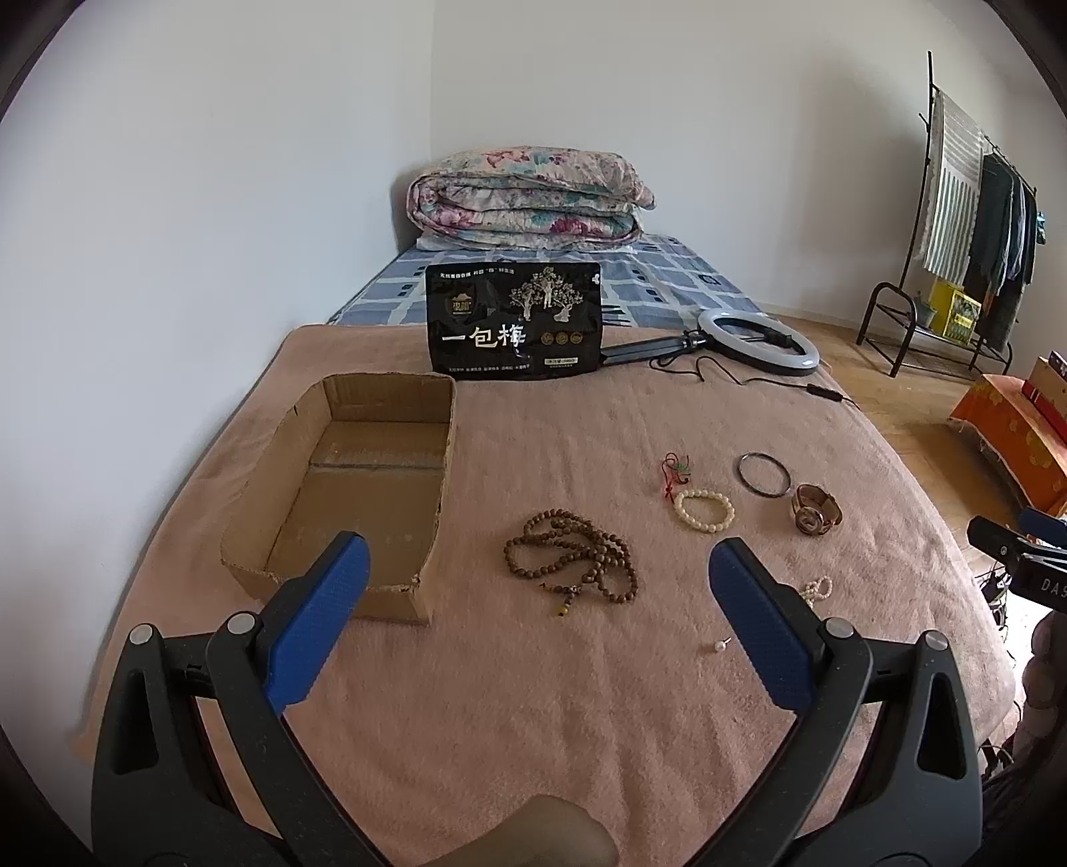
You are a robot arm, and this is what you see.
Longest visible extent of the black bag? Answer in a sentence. The overall length of the black bag works out to 23.4 cm.
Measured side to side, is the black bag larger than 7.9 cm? yes
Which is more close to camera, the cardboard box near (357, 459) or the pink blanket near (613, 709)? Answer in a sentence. Comparing the cardboard box near (357, 459) and the pink blanket near (613, 709), the smaller distance from the camera belongs to the pink blanket.
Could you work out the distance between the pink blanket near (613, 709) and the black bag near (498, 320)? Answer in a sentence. A string stretched from the pink blanket near (613, 709) to the black bag near (498, 320) would measure 45.8 cm.
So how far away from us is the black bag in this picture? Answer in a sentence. Relative to the camera, the black bag sits at a depth of 53.0 cm.
